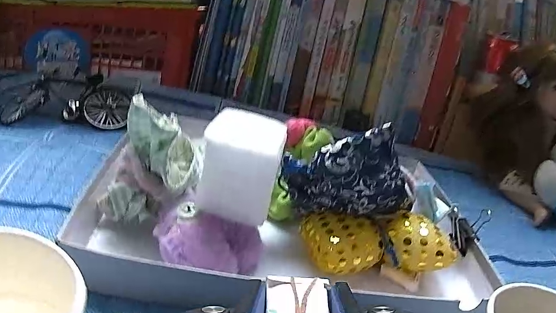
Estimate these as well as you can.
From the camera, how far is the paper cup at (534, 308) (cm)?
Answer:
Looks like 18.5 cm.
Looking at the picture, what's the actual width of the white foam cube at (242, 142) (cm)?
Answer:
Around 4.7 cm, I'd say.
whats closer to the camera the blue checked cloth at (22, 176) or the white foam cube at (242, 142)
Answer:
The closer one is the white foam cube.
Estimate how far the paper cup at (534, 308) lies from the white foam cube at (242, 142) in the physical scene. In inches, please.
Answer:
Roughly 7.5 in in a straight line.
